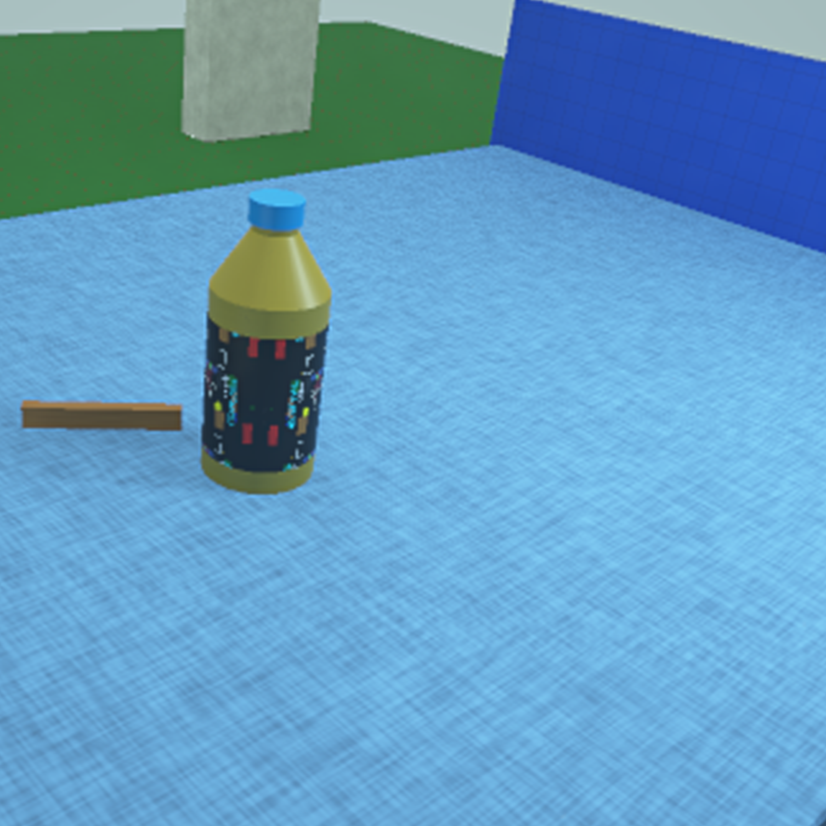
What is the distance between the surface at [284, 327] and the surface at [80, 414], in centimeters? 16cm
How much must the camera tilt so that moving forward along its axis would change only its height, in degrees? 63°
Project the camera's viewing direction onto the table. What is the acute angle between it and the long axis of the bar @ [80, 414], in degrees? 74°
